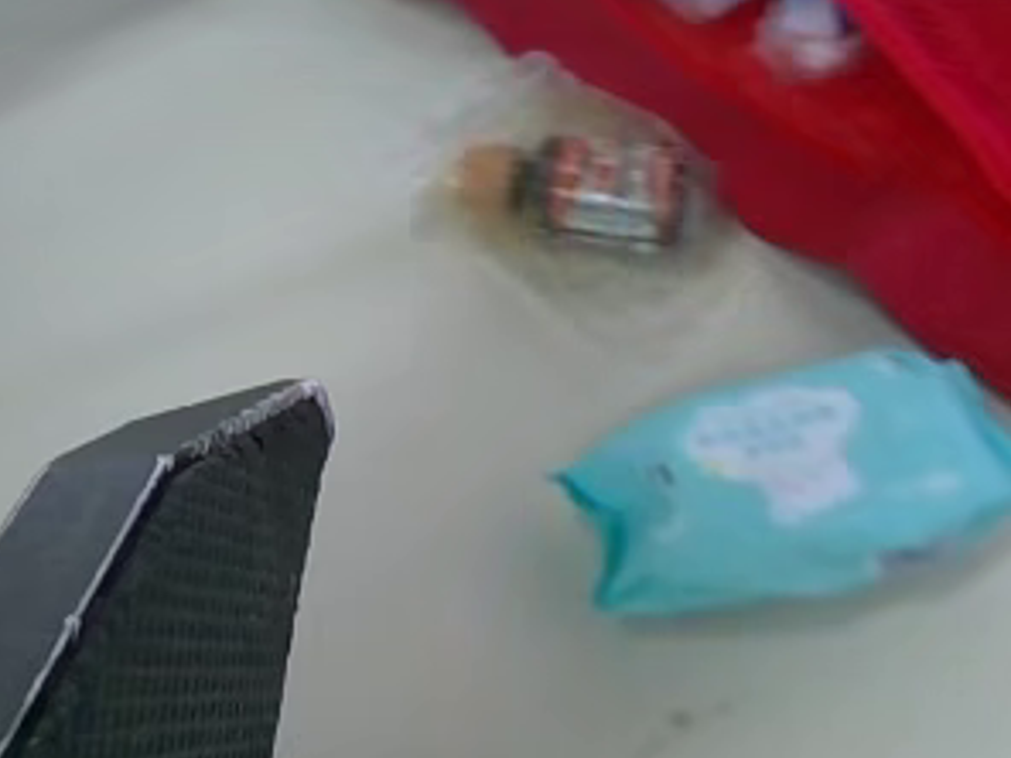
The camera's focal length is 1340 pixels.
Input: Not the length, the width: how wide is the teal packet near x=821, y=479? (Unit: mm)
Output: 49 millimeters
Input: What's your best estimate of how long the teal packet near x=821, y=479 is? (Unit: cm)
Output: 9.5 centimeters
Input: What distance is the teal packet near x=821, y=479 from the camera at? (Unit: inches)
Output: 11.3 inches
